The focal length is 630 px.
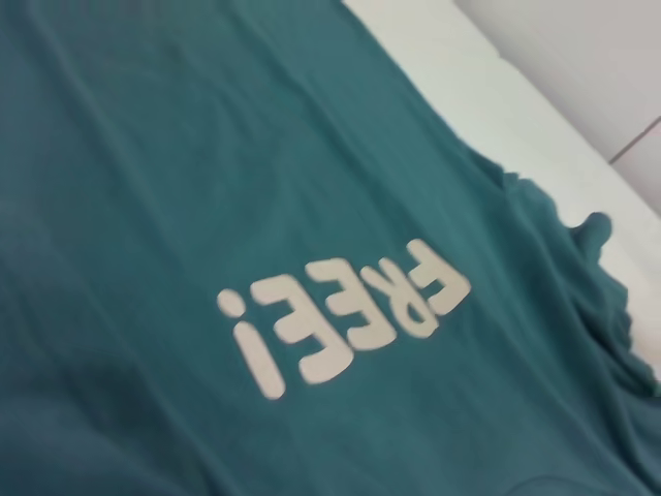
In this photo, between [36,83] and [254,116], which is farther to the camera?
[254,116]

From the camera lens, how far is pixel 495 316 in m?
0.38

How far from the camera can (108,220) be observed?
0.26 metres

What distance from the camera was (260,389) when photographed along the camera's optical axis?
9.71 inches

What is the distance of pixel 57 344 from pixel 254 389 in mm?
76

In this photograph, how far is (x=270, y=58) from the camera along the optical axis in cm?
44.1

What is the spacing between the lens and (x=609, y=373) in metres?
0.41

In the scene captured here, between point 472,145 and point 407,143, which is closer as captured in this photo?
point 407,143

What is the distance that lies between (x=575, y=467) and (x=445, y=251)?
0.477ft

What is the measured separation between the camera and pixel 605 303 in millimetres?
452

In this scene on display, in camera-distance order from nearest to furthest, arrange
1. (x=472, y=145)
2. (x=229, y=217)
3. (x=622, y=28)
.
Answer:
(x=229, y=217) < (x=472, y=145) < (x=622, y=28)

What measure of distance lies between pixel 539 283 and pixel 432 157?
128mm

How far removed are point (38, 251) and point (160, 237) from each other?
5.7 cm

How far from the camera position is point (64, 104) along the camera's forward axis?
0.943ft

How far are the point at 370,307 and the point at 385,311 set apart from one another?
0.034 feet

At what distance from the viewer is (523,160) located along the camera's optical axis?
0.62m

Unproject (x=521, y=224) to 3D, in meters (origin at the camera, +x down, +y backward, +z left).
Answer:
(-0.020, -0.471, -0.147)

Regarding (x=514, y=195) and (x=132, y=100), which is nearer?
(x=132, y=100)

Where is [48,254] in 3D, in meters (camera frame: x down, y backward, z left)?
(0.001, -0.221, 0.096)

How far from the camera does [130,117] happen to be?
1.016 feet

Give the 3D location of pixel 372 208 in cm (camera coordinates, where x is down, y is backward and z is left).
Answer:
(-2.7, -38.8, -3.0)

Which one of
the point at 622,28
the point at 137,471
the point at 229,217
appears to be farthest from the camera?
the point at 622,28

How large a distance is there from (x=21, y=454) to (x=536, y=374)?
0.933 ft
